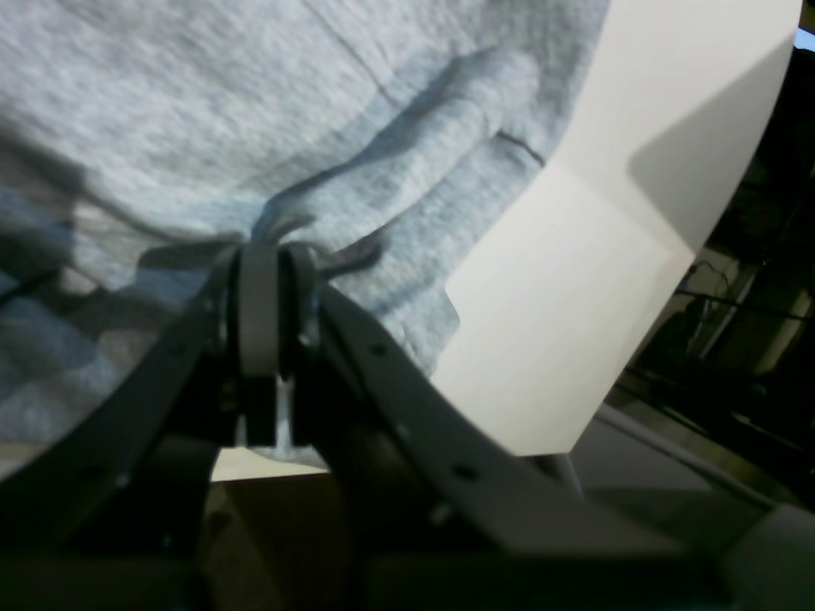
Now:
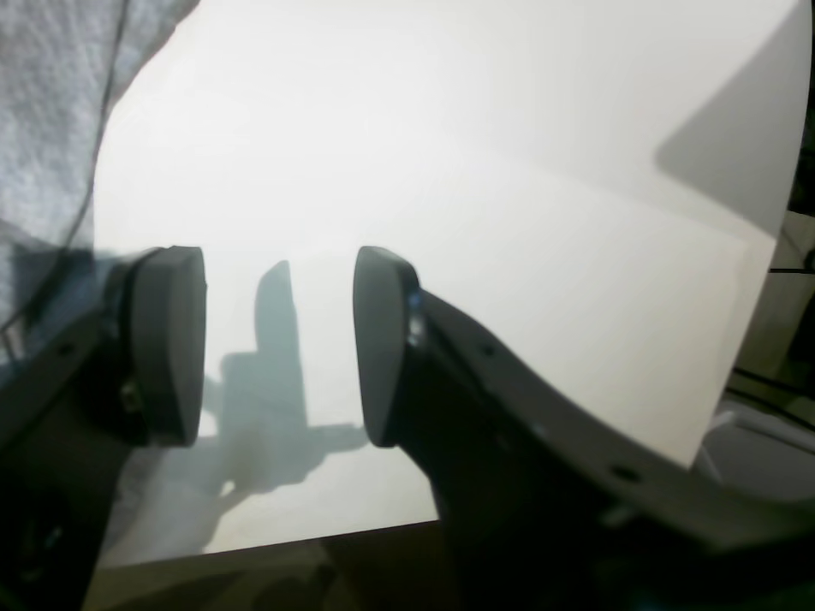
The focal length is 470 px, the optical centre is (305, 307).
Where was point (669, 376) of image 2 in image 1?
[588, 363]
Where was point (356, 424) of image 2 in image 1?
hidden
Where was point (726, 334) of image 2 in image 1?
[636, 332]
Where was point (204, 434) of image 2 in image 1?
hidden
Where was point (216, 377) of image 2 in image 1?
hidden
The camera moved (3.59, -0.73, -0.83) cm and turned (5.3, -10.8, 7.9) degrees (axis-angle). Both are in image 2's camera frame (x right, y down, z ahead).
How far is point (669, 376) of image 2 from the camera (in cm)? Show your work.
Same point in image 1: (588, 363)
Lens distortion: small
With the camera's turn undone = (588, 363) rotated by (-5.3, 10.8, -7.9) degrees = (740, 367)
Parallax in x = 740 - 669 = 71 px
Pixels from centre = 740 - 305 = 435 px
Depth = (focal length * move right - pixels from centre * move ahead) / parallax = (470 * 3.59 - 435 * (-0.83)) / 71 = (1687.3 - (-361.05)) / 71 = 2048.35 / 71 = 28.8 cm
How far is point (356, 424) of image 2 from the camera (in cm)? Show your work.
Same point in image 1: hidden, so can't triangulate
Depth by eye ~ 20.5 cm
